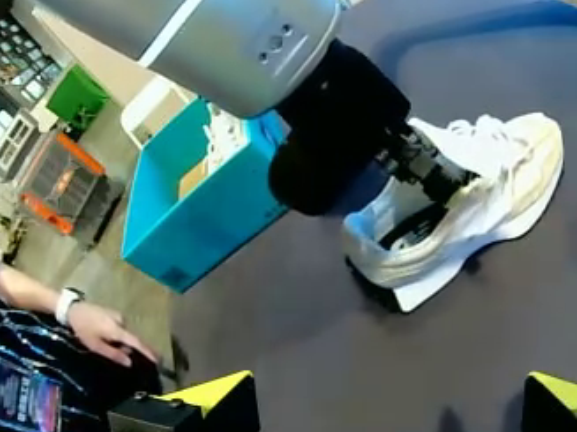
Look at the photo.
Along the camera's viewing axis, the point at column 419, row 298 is 374 mm out.
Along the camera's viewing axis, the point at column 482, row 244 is 352 mm out.
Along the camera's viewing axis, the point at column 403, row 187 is 382 mm out.
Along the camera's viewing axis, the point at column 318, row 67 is 206 mm out.
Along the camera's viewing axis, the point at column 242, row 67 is 177 mm out.
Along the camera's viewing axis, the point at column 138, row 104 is 2172 mm out.
